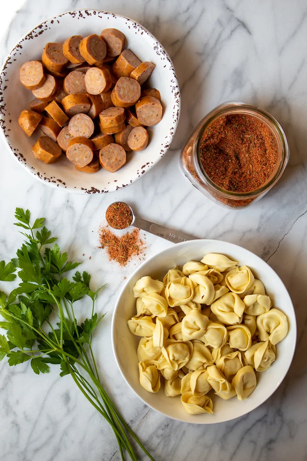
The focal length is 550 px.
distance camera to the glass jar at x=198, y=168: 20.4 in
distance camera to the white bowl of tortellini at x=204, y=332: 20.9 in
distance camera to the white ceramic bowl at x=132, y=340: 21.9 in
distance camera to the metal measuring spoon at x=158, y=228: 22.9 in
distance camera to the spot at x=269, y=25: 22.8 in
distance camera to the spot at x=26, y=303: 22.8 in
